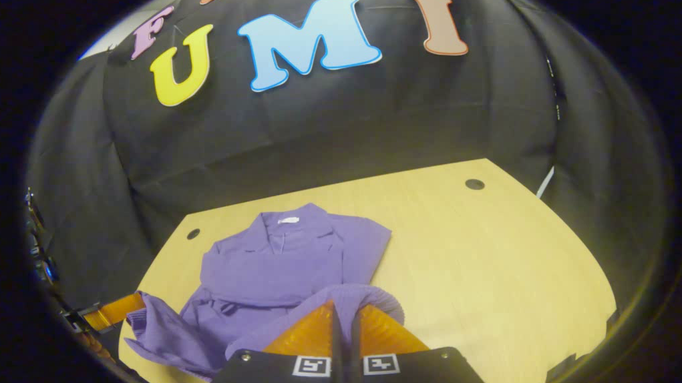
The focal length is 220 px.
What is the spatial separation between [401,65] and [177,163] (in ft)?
2.595

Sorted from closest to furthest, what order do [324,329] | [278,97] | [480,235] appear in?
[324,329], [480,235], [278,97]

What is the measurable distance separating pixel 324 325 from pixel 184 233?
2.339 feet

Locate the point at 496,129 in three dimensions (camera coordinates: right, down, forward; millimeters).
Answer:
(482, -233, 517)

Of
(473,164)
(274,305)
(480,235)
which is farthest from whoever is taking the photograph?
(473,164)

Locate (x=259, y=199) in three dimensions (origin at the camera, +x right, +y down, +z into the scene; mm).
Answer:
(-270, 26, 676)

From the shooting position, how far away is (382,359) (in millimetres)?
59

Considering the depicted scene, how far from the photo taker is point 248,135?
561 mm

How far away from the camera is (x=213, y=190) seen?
662 mm

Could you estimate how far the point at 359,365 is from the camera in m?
0.058

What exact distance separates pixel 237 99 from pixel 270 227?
413 millimetres

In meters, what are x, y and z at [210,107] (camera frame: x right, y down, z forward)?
(-0.388, -0.293, 0.513)

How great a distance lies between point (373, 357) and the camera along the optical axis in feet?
0.201

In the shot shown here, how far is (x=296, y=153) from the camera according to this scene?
589 mm

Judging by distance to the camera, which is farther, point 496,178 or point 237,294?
point 496,178

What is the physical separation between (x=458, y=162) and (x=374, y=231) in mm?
435

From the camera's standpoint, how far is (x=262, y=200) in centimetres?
65.9

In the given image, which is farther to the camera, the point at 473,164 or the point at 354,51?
the point at 473,164

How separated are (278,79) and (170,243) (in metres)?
0.663

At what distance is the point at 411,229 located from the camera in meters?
0.414

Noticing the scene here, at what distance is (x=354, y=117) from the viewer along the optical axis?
0.529 metres

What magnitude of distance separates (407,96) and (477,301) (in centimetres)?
53.7

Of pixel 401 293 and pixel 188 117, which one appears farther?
pixel 188 117
